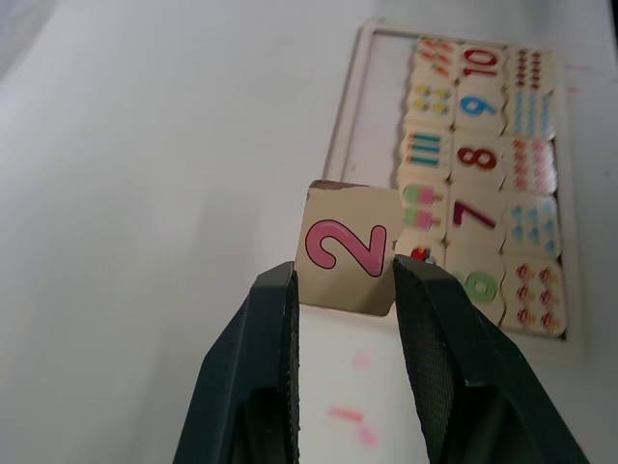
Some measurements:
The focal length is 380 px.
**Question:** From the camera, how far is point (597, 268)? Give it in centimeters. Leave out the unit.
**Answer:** 18.6

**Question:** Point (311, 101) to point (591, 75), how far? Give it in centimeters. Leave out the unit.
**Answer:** 17.7

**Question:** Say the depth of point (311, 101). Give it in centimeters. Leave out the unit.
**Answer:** 23.4

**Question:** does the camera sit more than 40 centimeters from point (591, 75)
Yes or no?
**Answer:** no

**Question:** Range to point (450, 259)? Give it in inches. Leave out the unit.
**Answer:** 7.3

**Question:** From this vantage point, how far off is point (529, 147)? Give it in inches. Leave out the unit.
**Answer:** 8.3

